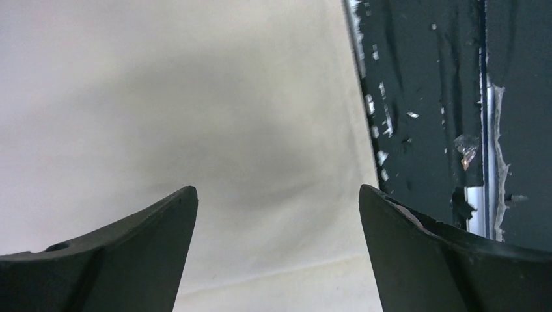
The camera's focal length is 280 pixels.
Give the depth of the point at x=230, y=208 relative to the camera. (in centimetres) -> about 17.9 cm
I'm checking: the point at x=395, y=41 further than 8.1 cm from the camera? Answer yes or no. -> yes
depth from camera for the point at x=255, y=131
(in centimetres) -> about 15.8 cm
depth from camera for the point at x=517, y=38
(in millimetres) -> about 137 mm
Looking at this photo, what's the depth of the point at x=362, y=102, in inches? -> about 5.9 in
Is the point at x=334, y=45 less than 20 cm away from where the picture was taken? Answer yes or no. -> yes
